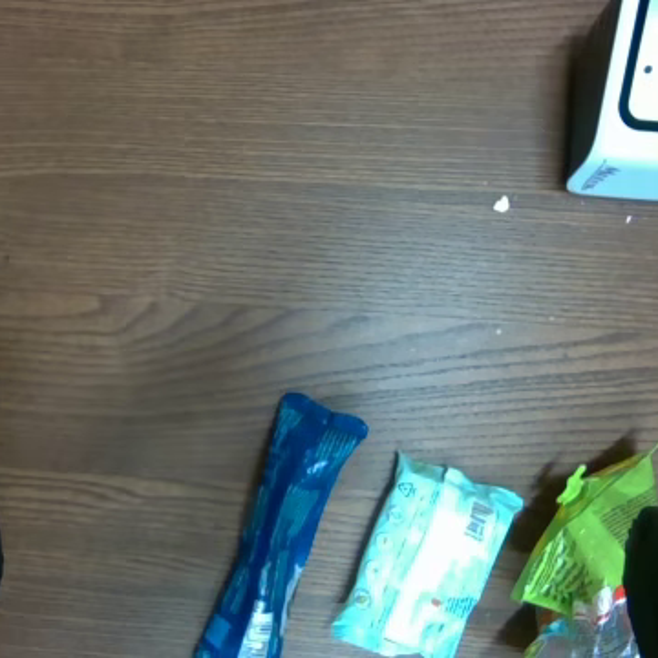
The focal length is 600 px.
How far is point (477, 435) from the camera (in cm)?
40.7
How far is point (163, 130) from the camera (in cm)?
42.5
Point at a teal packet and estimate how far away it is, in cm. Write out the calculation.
Location: (445, 518)
Edge pixels: (369, 543), (483, 588)
Size in pixels = √((483 − 369)² + (588 − 543)²) = 123 px
Actual size ≈ 7.5 cm
Depth = focal length × actual size / size in pixels = 600 × 7.5 / 123 = 36.6 cm
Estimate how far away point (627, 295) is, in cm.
41.1
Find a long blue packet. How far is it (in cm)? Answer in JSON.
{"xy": [320, 435], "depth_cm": 37.7}
